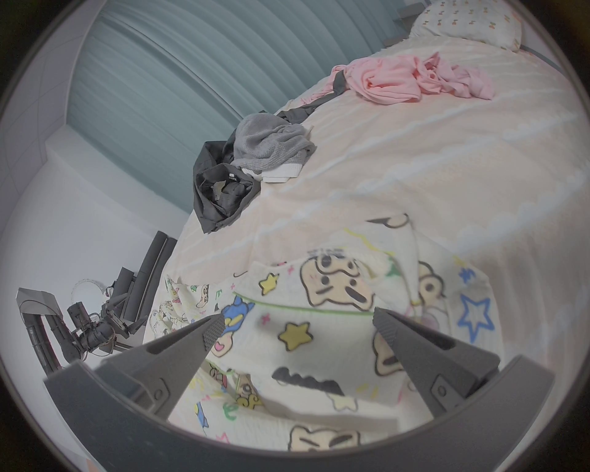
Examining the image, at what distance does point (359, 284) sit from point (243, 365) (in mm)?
98

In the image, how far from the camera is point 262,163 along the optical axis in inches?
10.08

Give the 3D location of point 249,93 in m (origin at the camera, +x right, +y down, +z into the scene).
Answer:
(-0.361, -1.163, 0.991)

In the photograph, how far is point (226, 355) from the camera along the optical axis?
99mm

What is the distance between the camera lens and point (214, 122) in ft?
3.853

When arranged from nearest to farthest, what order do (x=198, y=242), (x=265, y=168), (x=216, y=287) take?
(x=216, y=287) < (x=265, y=168) < (x=198, y=242)

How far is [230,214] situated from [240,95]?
1.343 metres

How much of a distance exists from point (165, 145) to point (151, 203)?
869mm

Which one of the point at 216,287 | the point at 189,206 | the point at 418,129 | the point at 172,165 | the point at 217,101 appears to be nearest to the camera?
the point at 418,129

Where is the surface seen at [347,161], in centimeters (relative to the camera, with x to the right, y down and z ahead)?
(6.4, -9.0, 17.5)

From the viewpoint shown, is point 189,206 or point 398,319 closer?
point 398,319

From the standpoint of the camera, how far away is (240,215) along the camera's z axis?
0.306 metres

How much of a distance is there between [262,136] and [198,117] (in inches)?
58.06

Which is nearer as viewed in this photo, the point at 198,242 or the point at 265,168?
the point at 265,168

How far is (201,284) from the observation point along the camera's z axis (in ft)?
0.910

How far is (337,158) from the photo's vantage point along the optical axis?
195 millimetres

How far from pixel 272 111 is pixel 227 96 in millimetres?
400

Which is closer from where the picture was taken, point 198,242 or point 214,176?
point 214,176

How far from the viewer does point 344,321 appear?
0.086m

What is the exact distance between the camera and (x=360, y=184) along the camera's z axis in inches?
5.71

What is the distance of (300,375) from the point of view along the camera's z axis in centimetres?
7.5

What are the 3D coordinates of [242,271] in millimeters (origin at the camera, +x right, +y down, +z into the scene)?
(-70, 46, 206)

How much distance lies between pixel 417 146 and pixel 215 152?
1.525ft
